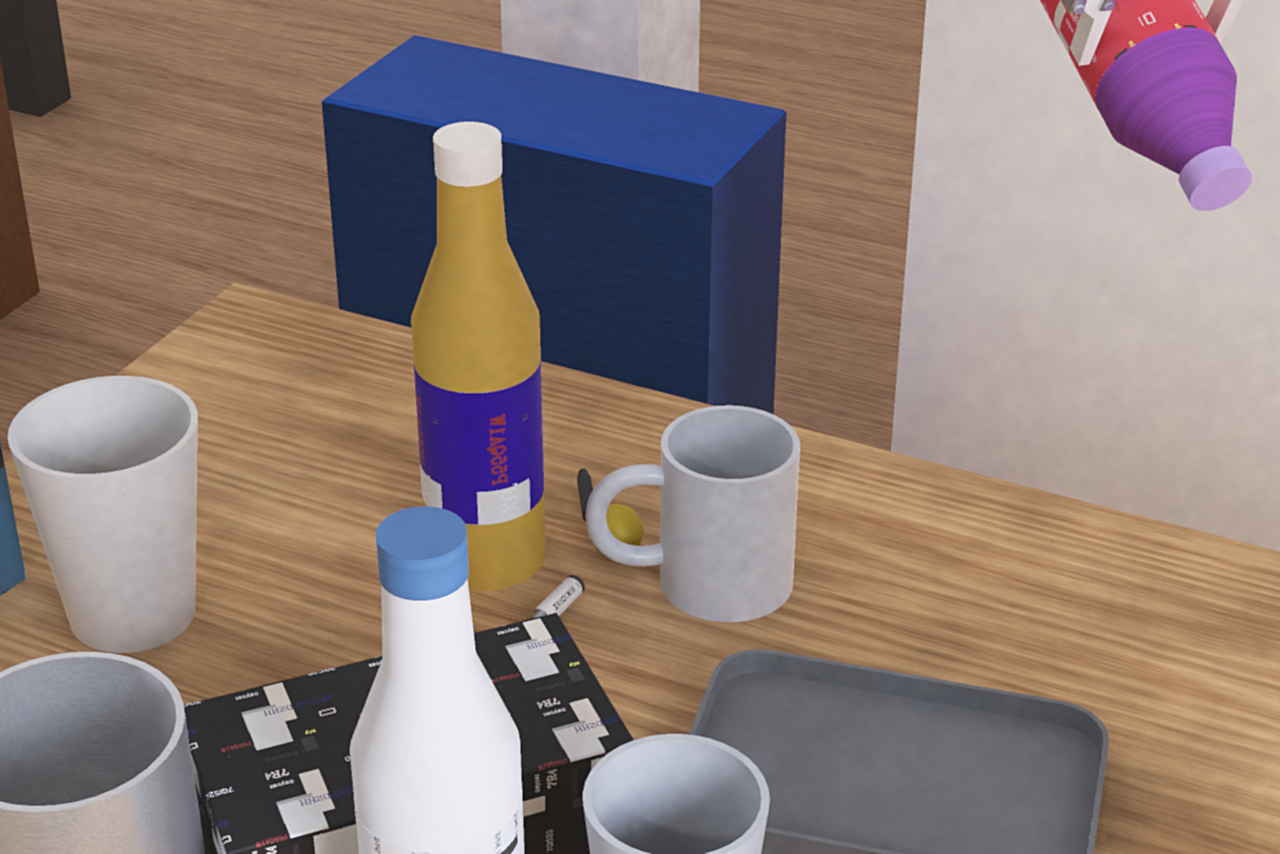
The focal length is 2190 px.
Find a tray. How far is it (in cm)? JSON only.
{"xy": [906, 759], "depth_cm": 97.0}
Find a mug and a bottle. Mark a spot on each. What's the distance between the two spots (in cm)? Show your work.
Mug: at (715, 520), depth ≈ 102.4 cm
Bottle: at (433, 708), depth ≈ 74.4 cm
Gap across the image ≈ 11.7 cm
Depth gap = 102.4 - 74.4 = 28.0 cm
Distance = √(gap across the image² + depth gap²) = √(11.7² + 28.0²) = 30.3 cm
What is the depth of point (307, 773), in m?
0.874
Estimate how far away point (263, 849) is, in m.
0.843
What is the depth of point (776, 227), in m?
2.426
